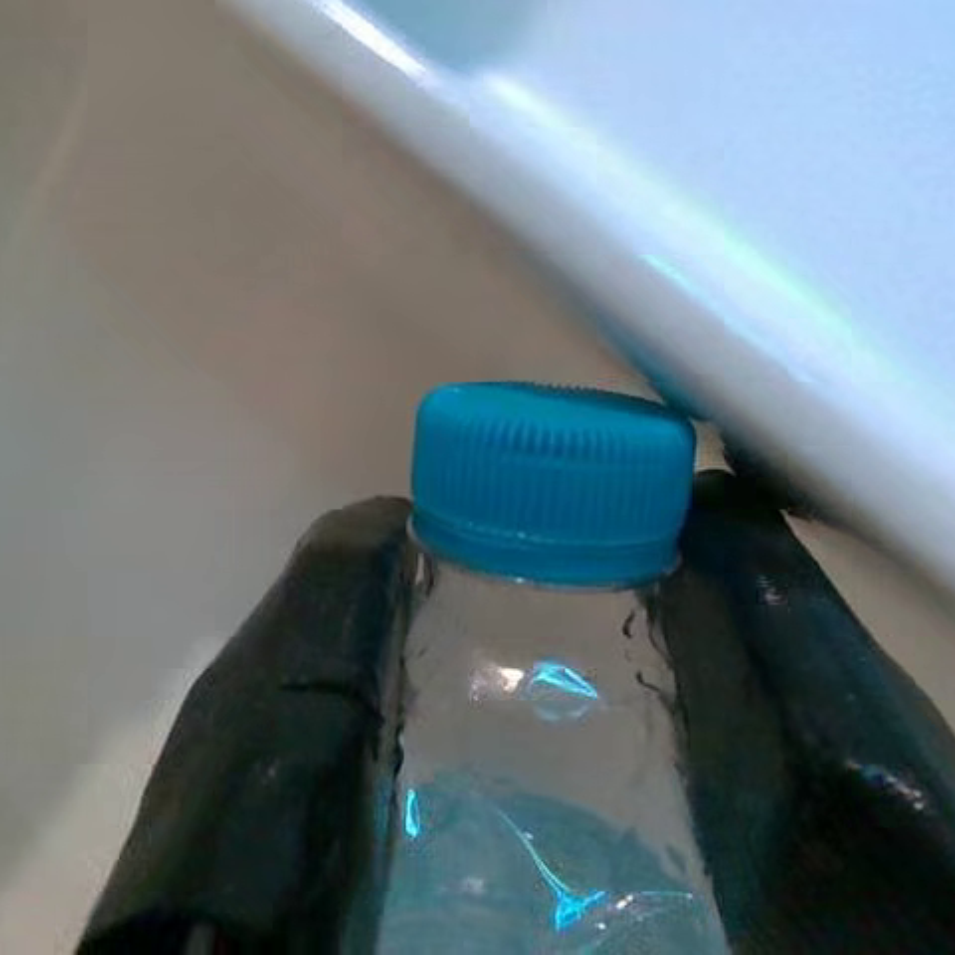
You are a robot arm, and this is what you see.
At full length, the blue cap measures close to 27 mm.
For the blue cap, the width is 19 mm.
